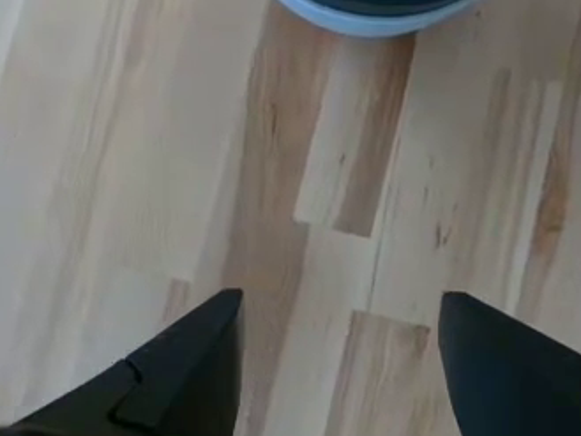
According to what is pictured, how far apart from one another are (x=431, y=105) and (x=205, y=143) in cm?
13.0

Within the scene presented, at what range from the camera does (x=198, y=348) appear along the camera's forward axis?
0.080m

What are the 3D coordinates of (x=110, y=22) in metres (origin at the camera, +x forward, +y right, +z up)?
(0.328, -0.103, 0.112)

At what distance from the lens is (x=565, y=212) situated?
1.055ft

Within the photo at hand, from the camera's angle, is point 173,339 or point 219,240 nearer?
point 173,339

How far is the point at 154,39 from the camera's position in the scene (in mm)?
327

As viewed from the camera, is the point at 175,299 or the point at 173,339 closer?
the point at 173,339

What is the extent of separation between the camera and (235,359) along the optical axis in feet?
0.316

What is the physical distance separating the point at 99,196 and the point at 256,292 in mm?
102

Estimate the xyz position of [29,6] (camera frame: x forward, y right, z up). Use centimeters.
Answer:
(32.8, -14.9, 12.1)

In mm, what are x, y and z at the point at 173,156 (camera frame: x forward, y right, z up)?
(322, -65, 35)

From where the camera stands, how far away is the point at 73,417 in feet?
0.204

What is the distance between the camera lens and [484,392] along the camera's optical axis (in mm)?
84

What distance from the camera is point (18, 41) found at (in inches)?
12.85

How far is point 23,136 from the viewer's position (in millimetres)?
323

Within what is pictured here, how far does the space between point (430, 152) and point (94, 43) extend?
0.658 feet

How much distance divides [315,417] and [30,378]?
0.157m

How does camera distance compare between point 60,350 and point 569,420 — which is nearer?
point 569,420

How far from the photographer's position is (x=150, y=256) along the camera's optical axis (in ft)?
1.044

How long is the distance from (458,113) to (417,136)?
0.027 m
